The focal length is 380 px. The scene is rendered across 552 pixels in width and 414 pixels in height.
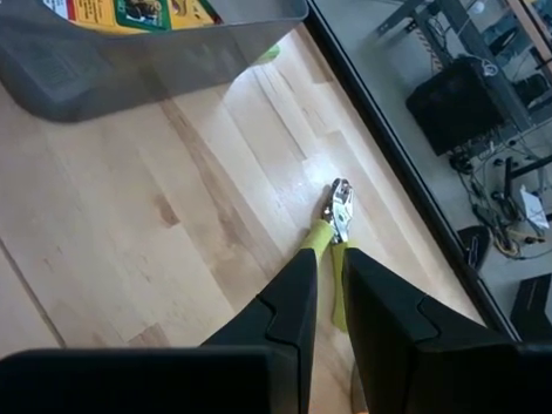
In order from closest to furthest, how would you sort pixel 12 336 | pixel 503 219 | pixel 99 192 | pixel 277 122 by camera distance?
pixel 12 336, pixel 99 192, pixel 277 122, pixel 503 219

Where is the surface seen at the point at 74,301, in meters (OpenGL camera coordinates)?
(-0.097, -0.046, -0.191)

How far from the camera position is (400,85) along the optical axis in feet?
8.770

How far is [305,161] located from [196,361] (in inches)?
12.31

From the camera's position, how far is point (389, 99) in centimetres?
248.3

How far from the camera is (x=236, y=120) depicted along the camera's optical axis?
30.8 cm

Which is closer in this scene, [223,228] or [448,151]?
[223,228]

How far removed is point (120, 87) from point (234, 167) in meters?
0.096

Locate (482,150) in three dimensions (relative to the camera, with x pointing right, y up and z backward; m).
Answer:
(1.448, 0.395, -2.585)

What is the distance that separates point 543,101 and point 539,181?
0.948 meters

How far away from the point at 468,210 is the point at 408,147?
0.642 m

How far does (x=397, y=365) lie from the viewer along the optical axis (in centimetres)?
7.0

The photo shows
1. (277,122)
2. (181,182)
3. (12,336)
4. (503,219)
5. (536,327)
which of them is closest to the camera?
(12,336)

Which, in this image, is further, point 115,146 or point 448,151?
point 448,151

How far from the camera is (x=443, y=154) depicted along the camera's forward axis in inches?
103.73

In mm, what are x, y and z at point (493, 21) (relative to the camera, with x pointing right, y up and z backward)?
(1510, 1284, -2528)

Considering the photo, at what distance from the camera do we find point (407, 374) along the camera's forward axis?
0.065 meters

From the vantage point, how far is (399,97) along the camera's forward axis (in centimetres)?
258.1

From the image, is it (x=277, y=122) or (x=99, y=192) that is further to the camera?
(x=277, y=122)

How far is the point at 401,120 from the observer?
246.5 centimetres

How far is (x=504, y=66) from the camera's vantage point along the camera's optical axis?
2.588 m

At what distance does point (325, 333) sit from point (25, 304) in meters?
0.185

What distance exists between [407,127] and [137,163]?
8.132 feet
